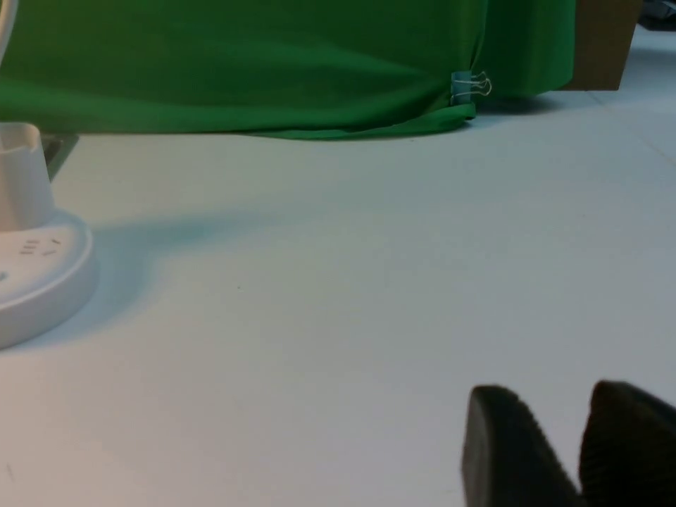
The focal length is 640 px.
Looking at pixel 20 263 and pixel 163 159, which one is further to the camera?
pixel 163 159

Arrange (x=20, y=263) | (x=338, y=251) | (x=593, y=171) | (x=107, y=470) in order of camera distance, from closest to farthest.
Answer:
(x=107, y=470), (x=20, y=263), (x=338, y=251), (x=593, y=171)

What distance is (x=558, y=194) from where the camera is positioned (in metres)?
0.537

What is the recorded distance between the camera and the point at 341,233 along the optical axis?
479 millimetres

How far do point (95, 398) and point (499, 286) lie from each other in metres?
0.257

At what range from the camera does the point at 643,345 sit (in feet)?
1.241

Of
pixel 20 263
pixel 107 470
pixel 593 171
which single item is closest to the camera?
pixel 107 470

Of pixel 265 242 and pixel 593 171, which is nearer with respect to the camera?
pixel 265 242

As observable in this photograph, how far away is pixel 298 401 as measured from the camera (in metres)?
0.334

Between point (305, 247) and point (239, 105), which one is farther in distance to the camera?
point (239, 105)

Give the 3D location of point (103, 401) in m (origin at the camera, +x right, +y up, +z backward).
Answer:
(-0.123, -0.077, -0.331)

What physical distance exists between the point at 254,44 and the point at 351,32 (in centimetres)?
9.1

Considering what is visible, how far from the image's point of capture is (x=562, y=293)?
0.420 metres

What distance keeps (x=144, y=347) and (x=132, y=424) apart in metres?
0.059

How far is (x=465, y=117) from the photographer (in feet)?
2.101

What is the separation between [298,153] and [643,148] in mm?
327

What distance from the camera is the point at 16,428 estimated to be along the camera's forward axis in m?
0.313

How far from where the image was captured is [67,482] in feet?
0.945

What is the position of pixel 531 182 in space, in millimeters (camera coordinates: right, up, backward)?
(165, 60, -554)

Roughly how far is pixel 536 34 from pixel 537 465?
0.627 meters

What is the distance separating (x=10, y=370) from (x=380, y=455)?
0.208 metres

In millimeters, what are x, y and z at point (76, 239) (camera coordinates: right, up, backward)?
(-169, 9, -409)

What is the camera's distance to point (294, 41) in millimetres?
601
